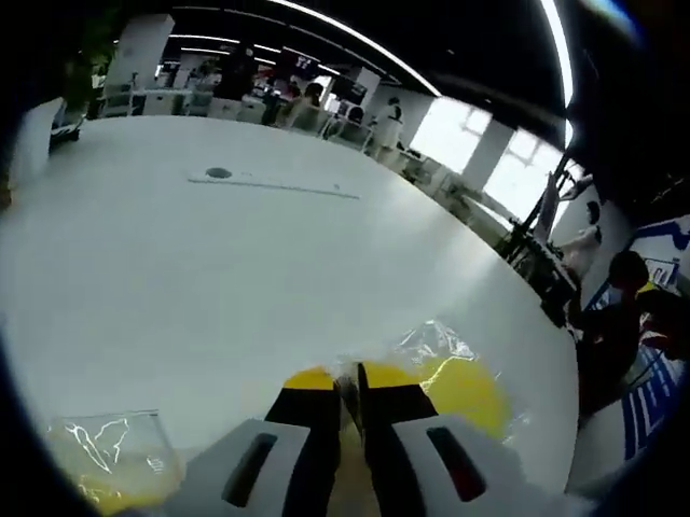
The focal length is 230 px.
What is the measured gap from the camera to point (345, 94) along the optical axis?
284.2cm

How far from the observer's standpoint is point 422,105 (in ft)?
15.345

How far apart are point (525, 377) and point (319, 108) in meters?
2.653

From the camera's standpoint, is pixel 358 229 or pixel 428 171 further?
pixel 428 171

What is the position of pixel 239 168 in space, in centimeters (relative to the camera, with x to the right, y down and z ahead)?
(-17.7, -14.5, 31.8)

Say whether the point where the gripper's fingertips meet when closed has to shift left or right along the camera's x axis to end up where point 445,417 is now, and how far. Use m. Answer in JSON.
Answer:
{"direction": "right", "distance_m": 0.033}

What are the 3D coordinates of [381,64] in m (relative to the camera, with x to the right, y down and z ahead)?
(0.793, -4.892, 4.156)

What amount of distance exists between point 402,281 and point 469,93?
5.328 meters

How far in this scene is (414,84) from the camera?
4511 mm

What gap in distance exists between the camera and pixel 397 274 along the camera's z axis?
0.255 meters

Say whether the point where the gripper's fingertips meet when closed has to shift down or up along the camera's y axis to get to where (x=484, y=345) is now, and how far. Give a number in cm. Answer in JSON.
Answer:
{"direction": "down", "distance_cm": 4.8}

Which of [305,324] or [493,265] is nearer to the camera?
[305,324]

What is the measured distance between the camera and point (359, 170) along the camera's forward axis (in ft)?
2.068

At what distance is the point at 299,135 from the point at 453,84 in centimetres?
474.5

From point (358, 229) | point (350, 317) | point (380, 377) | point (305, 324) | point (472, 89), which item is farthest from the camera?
point (472, 89)

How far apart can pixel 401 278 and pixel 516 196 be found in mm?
4783

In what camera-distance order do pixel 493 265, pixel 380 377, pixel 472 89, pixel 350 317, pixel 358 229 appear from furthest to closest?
pixel 472 89 > pixel 493 265 > pixel 358 229 > pixel 350 317 > pixel 380 377

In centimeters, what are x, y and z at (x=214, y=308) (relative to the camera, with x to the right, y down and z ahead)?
(-8.8, 3.3, 12.8)

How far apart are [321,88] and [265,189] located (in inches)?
98.25

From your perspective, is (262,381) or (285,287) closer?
(262,381)

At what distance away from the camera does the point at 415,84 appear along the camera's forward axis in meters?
4.499

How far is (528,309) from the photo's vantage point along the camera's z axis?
14.51 inches

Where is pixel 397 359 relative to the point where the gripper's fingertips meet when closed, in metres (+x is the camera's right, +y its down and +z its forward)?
(0.038, 0.025, 0.033)

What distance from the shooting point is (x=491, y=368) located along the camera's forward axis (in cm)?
18.5

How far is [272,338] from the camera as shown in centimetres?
13.2

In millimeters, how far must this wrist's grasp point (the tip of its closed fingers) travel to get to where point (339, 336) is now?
32

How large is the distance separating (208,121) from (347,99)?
313.2 cm
